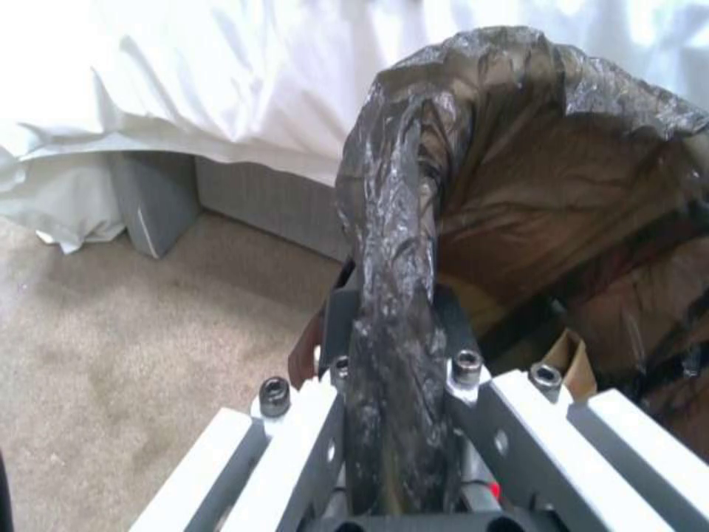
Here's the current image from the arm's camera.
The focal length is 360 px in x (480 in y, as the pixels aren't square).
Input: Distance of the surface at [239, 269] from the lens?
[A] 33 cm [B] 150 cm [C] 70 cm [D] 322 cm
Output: [C]
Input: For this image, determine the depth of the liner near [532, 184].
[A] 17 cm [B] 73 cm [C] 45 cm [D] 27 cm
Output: [A]
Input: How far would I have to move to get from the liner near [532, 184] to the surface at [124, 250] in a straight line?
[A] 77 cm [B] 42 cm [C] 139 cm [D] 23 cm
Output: [A]
